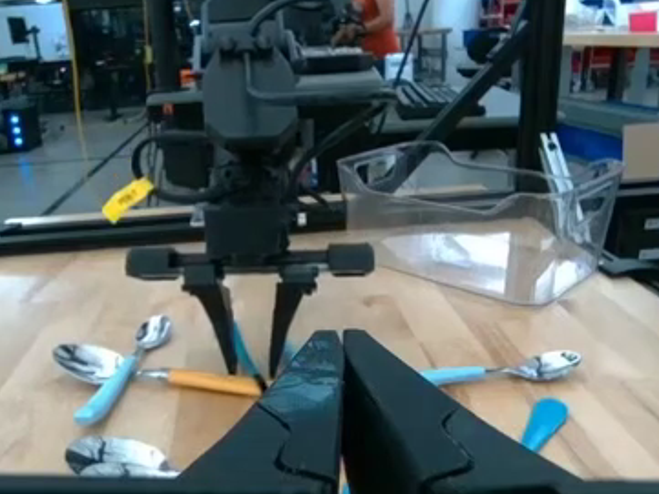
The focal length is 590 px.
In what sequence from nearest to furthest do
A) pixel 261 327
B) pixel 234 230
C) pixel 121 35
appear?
pixel 234 230, pixel 261 327, pixel 121 35

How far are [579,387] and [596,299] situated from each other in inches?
6.20

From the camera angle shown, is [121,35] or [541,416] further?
[121,35]

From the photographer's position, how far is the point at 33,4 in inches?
166.62

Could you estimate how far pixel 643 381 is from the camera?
0.431m

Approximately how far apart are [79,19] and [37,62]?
54.1 cm

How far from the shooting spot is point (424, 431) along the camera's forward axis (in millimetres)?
69

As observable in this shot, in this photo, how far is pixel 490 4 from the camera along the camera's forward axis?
4.502 meters

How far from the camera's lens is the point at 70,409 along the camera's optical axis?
0.409 meters

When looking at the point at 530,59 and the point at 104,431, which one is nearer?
the point at 104,431

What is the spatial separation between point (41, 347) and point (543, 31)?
65.4cm

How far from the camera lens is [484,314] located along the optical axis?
1.755ft

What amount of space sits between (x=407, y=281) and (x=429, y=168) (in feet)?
0.785

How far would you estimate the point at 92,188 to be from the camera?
3.352 metres

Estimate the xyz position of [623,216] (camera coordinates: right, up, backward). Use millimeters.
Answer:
(393, 41, -826)

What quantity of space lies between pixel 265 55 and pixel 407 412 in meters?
0.336

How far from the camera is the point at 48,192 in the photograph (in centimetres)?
339.7

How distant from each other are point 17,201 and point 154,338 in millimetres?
3201

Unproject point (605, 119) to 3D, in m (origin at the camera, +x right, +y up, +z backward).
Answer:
(1.191, 0.554, -2.676)

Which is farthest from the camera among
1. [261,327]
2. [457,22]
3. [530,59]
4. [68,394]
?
[457,22]

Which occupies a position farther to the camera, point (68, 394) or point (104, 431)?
point (68, 394)

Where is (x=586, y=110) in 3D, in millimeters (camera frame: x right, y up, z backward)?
(1171, 625, -2814)

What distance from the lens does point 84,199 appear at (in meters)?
3.197
